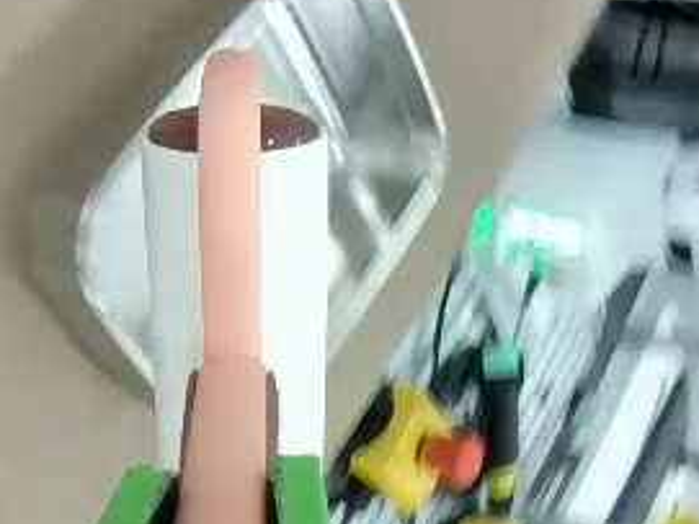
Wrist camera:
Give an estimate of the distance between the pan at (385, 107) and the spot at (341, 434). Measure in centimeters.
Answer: Roughly 17.4 cm.
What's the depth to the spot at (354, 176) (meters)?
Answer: Approximately 0.432 m.
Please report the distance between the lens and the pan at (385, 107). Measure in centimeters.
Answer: I'd say 41.8 cm.
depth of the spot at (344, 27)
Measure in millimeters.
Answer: 392 mm from the camera.
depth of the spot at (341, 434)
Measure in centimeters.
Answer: Close to 48.6 cm.
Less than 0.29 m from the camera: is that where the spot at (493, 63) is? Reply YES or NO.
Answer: NO
